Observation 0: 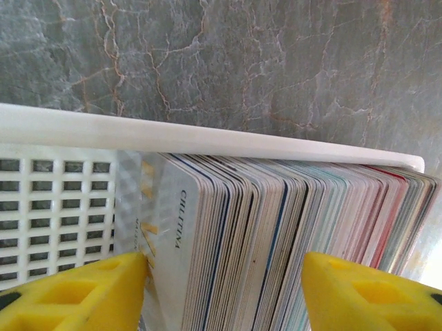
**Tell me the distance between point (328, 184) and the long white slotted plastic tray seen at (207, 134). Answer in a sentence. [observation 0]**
A string stretched from point (328, 184) to the long white slotted plastic tray seen at (207, 134) would measure 4.6 cm.

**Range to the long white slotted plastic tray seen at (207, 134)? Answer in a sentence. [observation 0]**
The long white slotted plastic tray seen at (207, 134) is at a depth of 7.9 cm.

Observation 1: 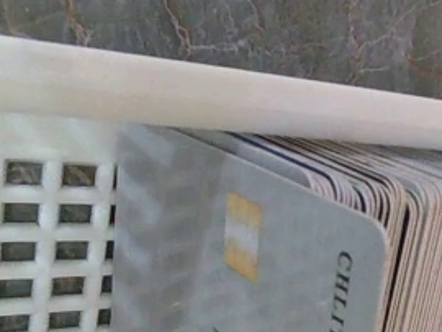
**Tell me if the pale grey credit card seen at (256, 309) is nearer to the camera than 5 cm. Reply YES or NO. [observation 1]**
NO

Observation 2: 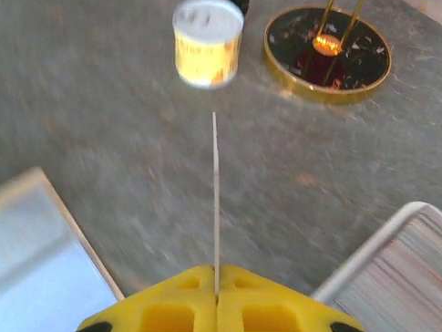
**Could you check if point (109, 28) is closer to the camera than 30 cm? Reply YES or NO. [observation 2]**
NO

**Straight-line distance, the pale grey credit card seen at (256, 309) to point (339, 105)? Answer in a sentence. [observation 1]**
Going straight from the pale grey credit card seen at (256, 309) to point (339, 105) covers 3.2 cm.

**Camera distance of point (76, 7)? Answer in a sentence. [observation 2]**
Seen from the camera, point (76, 7) lies at a depth of 45.9 cm.

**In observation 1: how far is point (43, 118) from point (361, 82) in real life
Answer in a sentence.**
In the real scene, point (361, 82) and point (43, 118) are separated by 7.0 cm, point to point.

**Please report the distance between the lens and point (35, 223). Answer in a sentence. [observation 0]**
The distance between the lens and point (35, 223) is 9.9 cm.

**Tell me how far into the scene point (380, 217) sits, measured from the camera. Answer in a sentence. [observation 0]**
The scene depth at point (380, 217) is 12.4 cm.

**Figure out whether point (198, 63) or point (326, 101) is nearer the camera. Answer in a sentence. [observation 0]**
Between point (326, 101) and point (198, 63), the one closer to the camera is point (198, 63).

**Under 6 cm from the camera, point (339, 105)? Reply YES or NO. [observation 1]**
NO

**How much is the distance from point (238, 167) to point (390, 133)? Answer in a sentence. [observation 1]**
The actual distance between point (238, 167) and point (390, 133) is close to 2.9 cm.

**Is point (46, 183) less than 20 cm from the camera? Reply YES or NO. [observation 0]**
YES

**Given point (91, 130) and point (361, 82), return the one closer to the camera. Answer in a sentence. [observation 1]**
Between point (91, 130) and point (361, 82), the one that comes first in depth is point (91, 130).

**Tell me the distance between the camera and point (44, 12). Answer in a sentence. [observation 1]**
The distance from the camera to point (44, 12) comes out to 11.5 cm.

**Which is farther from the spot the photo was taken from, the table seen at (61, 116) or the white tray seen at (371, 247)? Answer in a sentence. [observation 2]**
Between the table seen at (61, 116) and the white tray seen at (371, 247), the greater distance from the camera belongs to the table.

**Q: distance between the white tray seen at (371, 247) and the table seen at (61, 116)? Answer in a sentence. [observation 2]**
Taking depth into account, the white tray seen at (371, 247) and the table seen at (61, 116) are 32.0 cm apart.

